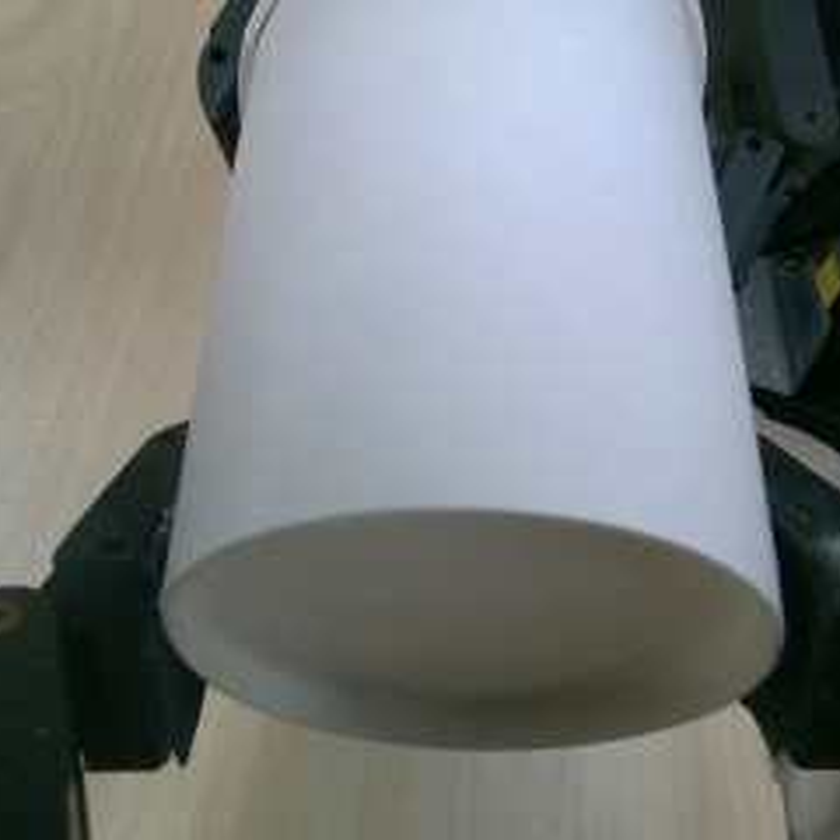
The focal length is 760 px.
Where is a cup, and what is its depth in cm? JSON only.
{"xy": [477, 351], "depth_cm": 6.1}
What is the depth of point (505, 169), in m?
0.067
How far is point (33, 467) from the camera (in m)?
0.176
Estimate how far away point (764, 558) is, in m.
0.067
